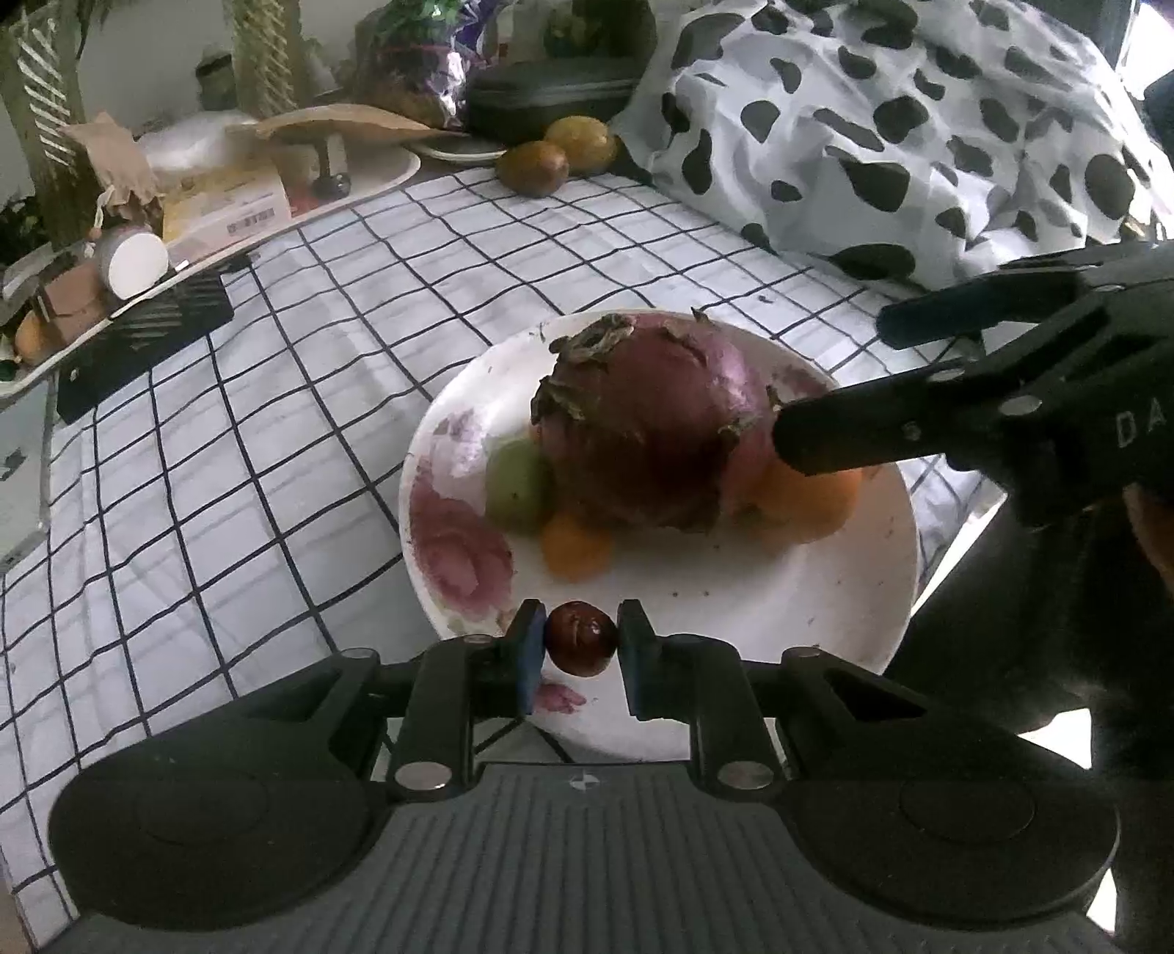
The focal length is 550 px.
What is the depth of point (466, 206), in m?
0.373
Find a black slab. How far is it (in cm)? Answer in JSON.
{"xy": [139, 344], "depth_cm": 26.1}
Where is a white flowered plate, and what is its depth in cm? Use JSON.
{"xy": [807, 601], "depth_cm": 19.6}
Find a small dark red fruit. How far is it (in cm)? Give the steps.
Position in the image: (579, 637)
Opposite edges: (570, 674), (590, 604)
Apparent size = √((590 - 570)² + (674 - 604)²) = 73 px
Actual size ≈ 1.9 cm
Depth = focal length · actual size / apparent size = 550 · 1.9 / 73 = 14.3 cm
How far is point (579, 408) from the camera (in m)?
0.155
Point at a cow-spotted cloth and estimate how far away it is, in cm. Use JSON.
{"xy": [916, 132], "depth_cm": 37.8}
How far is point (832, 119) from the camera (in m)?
0.375
